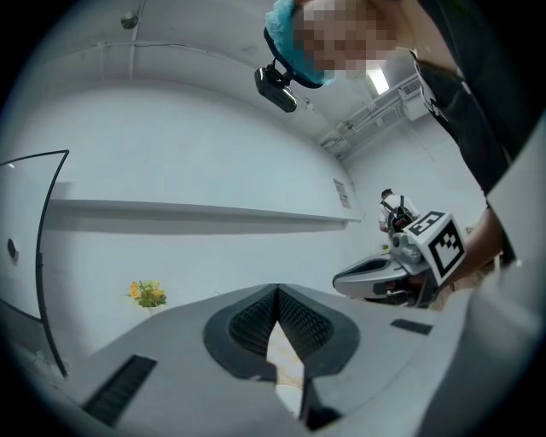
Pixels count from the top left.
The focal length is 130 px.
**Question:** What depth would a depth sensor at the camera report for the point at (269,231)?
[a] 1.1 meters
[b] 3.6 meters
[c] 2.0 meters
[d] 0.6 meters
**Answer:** [a] 1.1 meters

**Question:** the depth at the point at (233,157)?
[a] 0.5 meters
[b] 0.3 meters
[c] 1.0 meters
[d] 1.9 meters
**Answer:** [c] 1.0 meters

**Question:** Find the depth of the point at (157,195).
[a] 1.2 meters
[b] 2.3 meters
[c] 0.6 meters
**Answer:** [c] 0.6 meters

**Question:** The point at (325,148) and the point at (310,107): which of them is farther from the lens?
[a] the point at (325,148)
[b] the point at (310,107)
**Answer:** [a] the point at (325,148)

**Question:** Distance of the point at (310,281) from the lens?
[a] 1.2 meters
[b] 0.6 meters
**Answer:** [a] 1.2 meters

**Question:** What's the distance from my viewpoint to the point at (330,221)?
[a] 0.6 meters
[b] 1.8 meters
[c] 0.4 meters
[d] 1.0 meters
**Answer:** [b] 1.8 meters

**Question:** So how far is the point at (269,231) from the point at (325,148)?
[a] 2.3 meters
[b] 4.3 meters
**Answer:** [a] 2.3 meters

